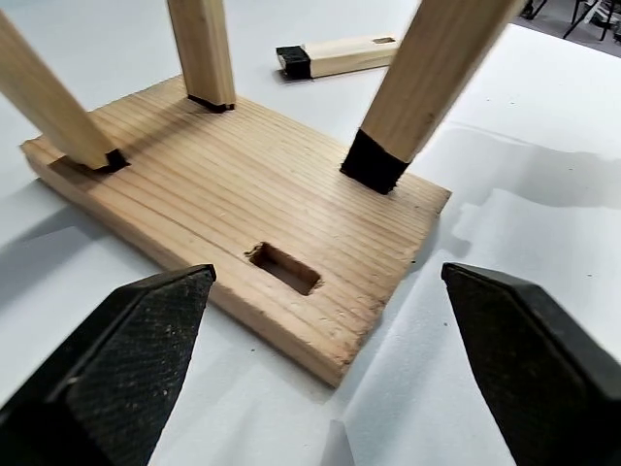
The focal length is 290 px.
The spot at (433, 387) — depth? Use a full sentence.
Seen from the camera, the spot at (433, 387) lies at a depth of 13.8 centimetres.

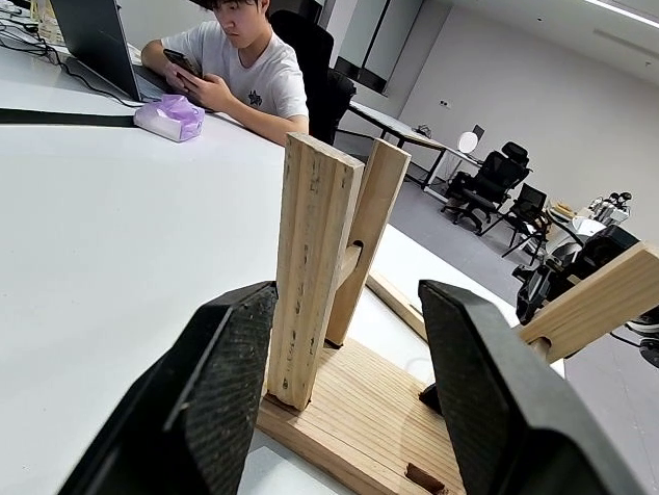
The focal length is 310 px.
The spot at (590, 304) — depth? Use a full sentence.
Seen from the camera, the spot at (590, 304) lies at a depth of 21.2 centimetres.

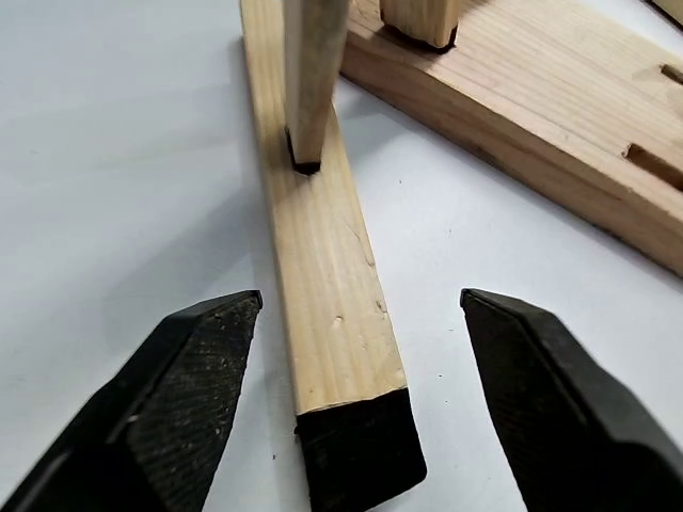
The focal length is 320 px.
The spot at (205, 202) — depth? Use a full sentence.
Seen from the camera, the spot at (205, 202) lies at a depth of 14.1 centimetres.

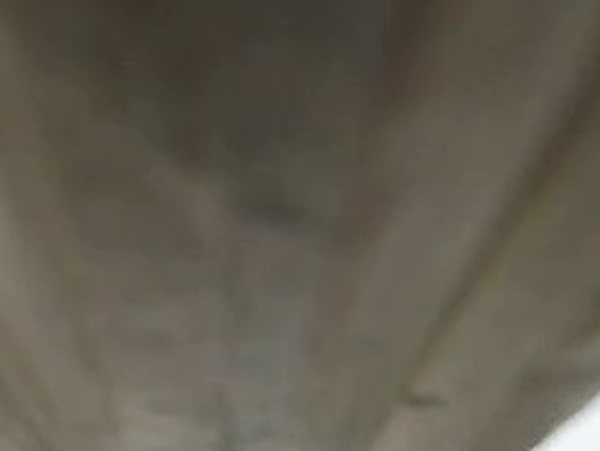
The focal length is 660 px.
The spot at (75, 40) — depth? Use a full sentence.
Seen from the camera, the spot at (75, 40) lies at a depth of 3.6 centimetres.

